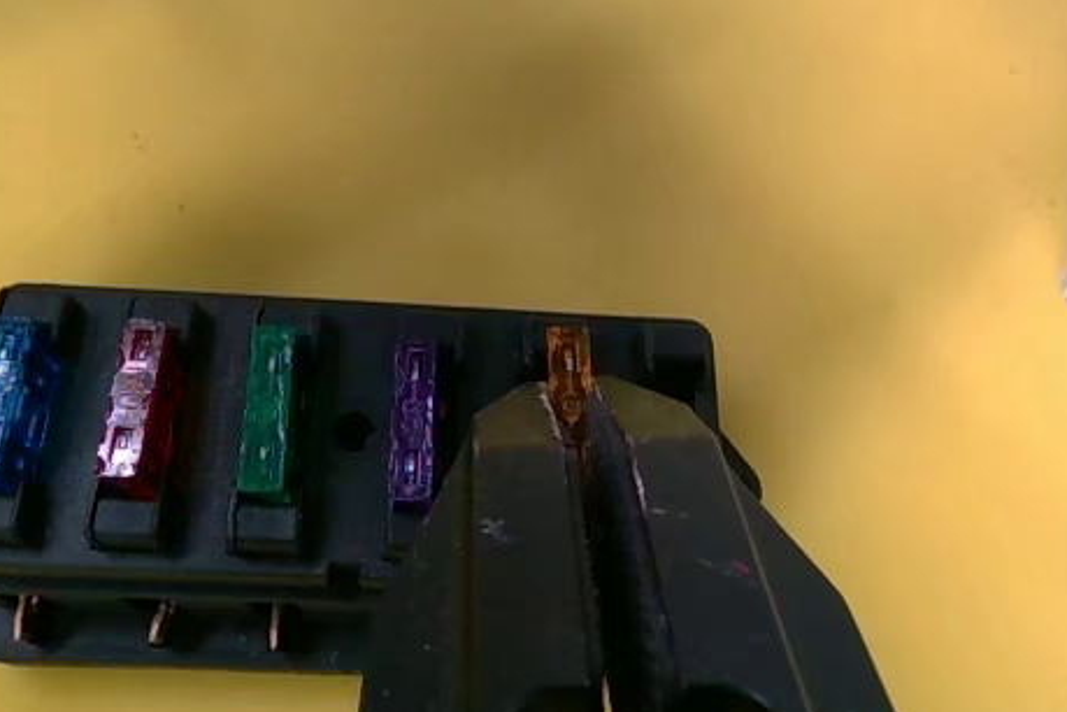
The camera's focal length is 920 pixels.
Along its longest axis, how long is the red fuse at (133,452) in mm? 21 mm
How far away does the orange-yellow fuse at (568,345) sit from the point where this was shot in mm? 114 mm
